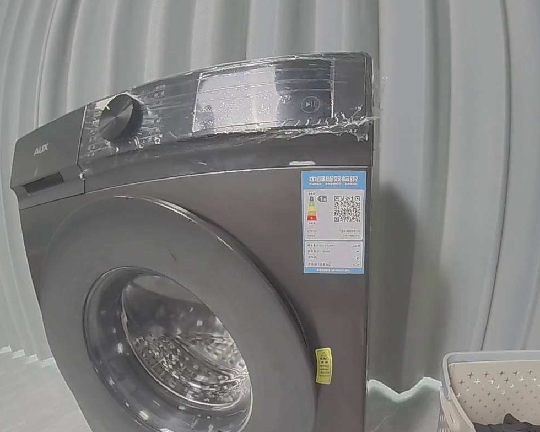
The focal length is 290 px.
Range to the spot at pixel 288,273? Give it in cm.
31.8 centimeters

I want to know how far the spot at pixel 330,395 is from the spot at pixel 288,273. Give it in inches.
6.9 inches

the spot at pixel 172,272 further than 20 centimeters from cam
yes

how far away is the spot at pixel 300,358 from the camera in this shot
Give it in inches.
11.0 inches

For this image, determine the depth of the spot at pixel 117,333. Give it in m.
0.473 meters

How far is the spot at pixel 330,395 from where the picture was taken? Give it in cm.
31.6 centimeters

